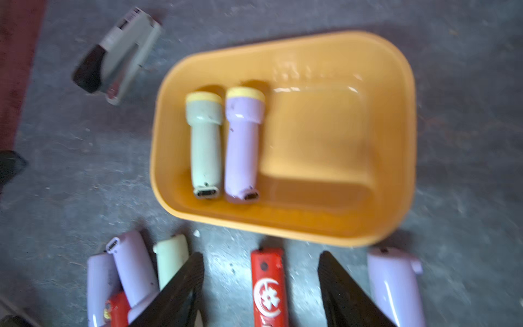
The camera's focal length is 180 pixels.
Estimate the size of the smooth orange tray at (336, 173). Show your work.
Physical size ≈ 24.8 cm
Edges: (153, 133), (415, 140)
Size in the image = √((415 − 153)² + (140 − 133)²) = 262 px
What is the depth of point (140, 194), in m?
0.292
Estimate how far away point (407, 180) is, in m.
0.132
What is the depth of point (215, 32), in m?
0.276
